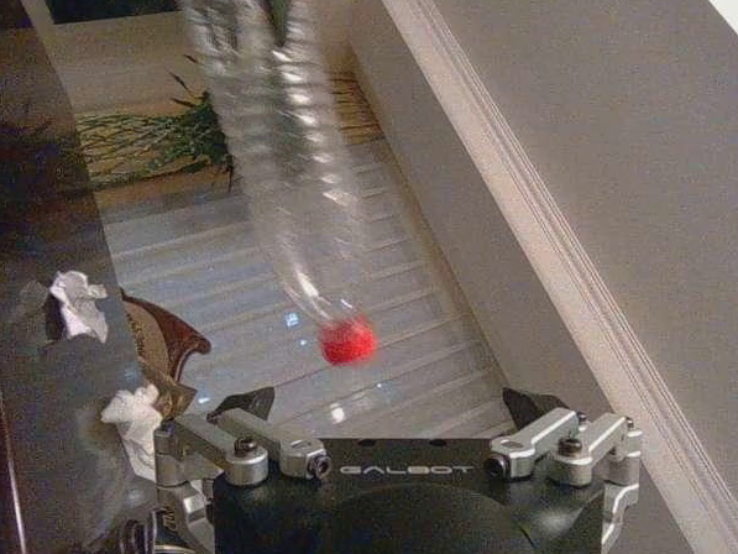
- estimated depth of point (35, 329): 33 cm
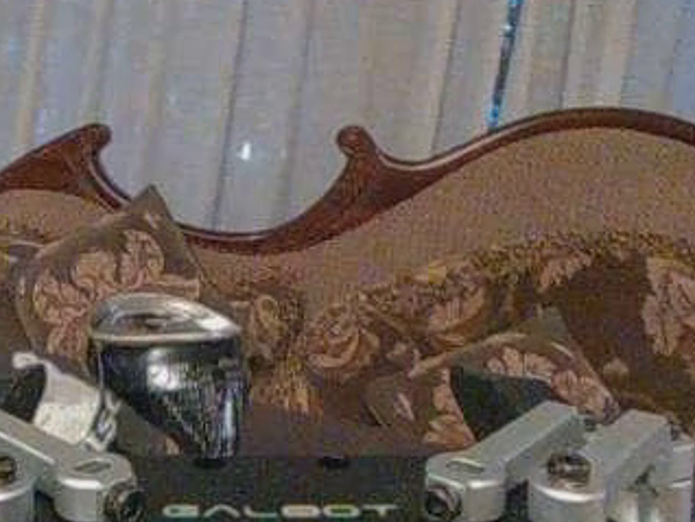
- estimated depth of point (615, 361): 145 cm
